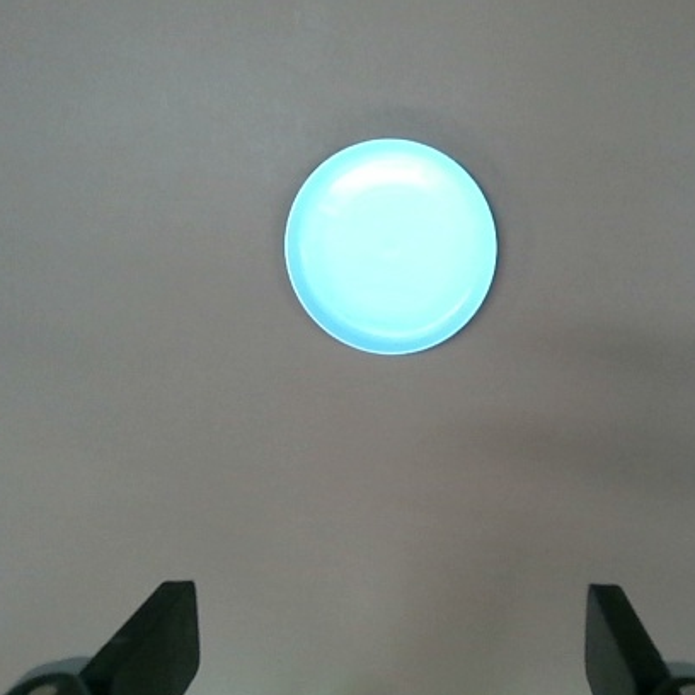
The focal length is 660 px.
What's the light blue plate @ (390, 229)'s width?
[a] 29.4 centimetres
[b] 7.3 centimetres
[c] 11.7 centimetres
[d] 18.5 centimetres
d
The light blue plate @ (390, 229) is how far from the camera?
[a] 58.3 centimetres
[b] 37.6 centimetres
a
